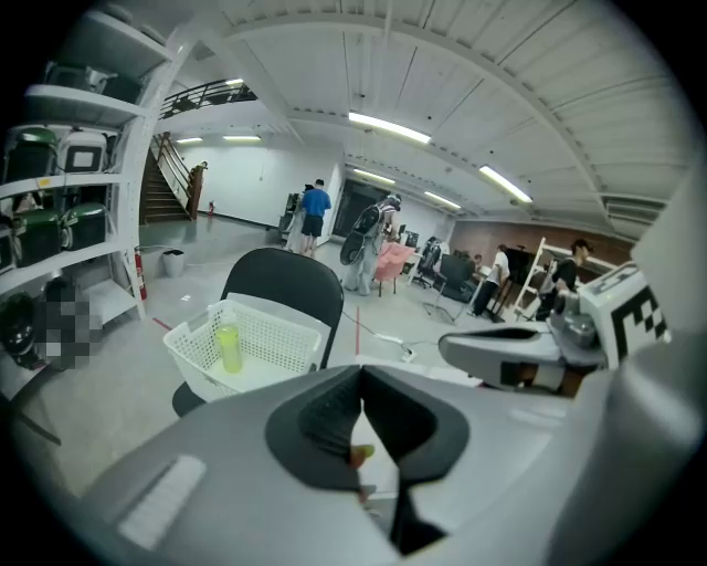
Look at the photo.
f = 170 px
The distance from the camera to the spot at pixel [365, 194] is 5.1 metres.
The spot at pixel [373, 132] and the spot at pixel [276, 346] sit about 3.3 metres from each other.
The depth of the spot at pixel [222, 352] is 0.4 metres.
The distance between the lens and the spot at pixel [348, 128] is 2.6 metres.
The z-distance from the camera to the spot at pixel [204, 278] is 1.6 metres.
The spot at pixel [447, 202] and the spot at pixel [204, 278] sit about 5.9 metres from each other.
